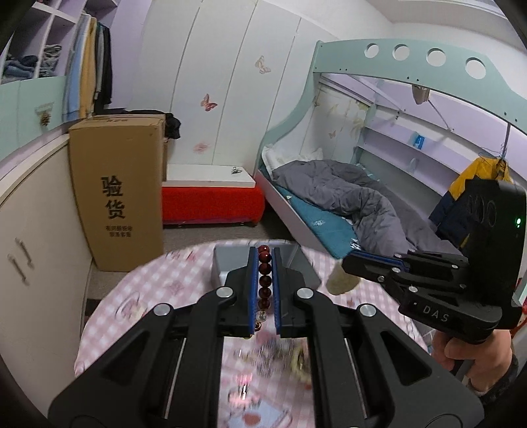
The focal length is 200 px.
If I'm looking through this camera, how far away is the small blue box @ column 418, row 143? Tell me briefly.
Depth: 1.394 m.
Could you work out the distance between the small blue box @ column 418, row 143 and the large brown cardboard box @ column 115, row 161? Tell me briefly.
About 2.162 m apart.
